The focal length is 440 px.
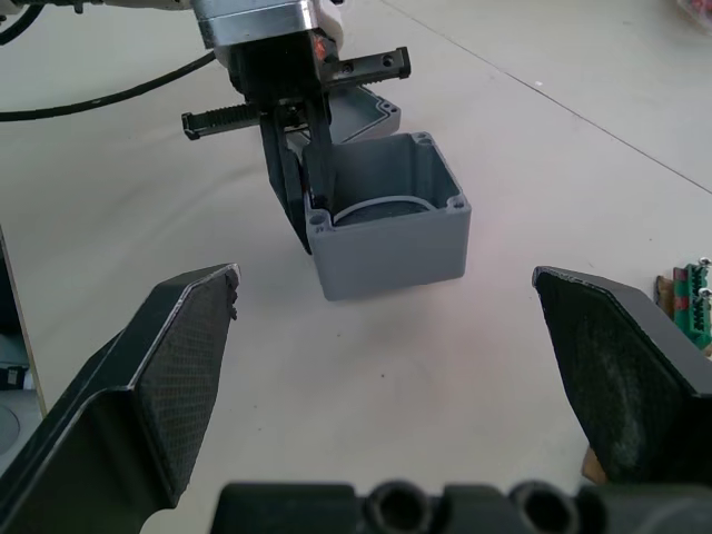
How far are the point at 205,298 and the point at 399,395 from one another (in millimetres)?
139

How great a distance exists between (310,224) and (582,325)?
120mm

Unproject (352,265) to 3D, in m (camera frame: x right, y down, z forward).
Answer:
(-0.002, 0.002, 0.185)

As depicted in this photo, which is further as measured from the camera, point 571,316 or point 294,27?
point 294,27

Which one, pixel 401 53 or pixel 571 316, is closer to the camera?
pixel 571 316

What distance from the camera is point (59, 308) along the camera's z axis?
0.246m

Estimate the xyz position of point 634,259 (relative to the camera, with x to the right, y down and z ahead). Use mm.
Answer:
(152, -1, 236)

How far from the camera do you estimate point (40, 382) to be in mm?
224

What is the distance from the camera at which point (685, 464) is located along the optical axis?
60 millimetres

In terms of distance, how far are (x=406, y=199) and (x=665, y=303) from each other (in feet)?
0.459

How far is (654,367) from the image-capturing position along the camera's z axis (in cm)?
6.2

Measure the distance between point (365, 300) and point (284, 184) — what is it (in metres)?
0.074

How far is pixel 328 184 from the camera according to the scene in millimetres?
200

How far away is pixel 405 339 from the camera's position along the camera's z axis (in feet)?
0.711

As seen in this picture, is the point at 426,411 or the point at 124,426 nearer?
the point at 124,426

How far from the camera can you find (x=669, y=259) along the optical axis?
9.23 inches

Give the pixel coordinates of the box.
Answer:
(383, 211)

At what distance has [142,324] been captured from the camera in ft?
0.227
